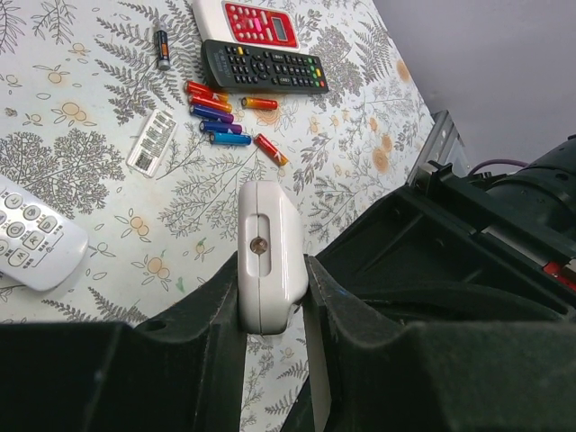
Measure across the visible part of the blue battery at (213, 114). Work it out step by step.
Actual size ≈ 4.3 cm
Endpoints: (190, 108), (233, 119)
Size in the image = √((233 − 190)² + (119 − 108)²) = 44 px
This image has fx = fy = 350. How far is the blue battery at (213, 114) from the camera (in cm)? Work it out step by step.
Distance = focal length × actual size ÷ size in the image = 350 × 4.3 ÷ 44 = 34.2 cm
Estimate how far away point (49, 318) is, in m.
0.23
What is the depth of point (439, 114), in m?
0.71
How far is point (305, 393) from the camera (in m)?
0.36
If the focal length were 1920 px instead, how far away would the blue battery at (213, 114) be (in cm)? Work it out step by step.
Distance = focal length × actual size ÷ size in the image = 1920 × 4.3 ÷ 44 = 187.6 cm
